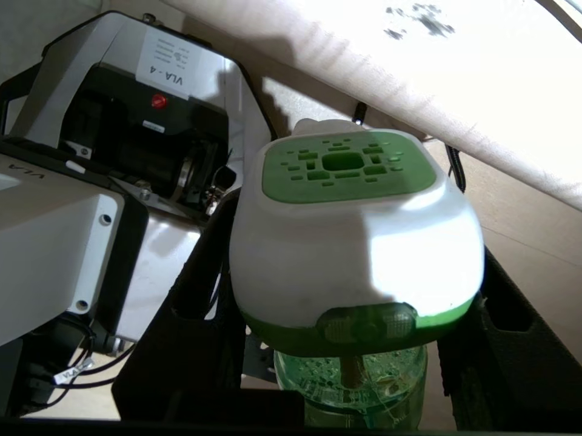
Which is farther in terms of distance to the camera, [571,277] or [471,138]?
[571,277]

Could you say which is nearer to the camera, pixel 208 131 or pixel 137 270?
pixel 137 270

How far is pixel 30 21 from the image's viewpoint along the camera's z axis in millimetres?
1068

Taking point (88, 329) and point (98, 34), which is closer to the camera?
point (88, 329)

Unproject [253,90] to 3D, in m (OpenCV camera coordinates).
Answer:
(-0.085, -0.287, 0.876)

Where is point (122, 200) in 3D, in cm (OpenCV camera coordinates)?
(-17.7, -1.9, 41.4)

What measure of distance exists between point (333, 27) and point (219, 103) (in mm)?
642

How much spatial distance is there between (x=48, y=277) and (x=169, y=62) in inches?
23.32

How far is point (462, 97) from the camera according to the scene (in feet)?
0.913

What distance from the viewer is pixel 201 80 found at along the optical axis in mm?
846

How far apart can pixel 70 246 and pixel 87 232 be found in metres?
0.031

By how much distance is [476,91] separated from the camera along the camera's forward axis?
276mm

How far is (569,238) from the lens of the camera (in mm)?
1303

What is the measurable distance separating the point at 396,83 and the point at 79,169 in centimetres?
32.8

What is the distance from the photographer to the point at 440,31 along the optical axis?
0.262 metres

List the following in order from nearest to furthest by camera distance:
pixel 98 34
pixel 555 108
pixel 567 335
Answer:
pixel 555 108 < pixel 98 34 < pixel 567 335

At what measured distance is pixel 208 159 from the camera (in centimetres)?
93.0

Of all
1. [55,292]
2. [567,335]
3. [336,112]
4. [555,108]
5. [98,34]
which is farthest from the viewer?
[567,335]

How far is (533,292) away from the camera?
138.1 centimetres

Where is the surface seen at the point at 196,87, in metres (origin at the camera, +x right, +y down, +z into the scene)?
(-0.205, -0.283, 0.847)

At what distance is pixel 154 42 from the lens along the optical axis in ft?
2.603

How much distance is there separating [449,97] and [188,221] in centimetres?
27.5

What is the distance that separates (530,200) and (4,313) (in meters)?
1.407
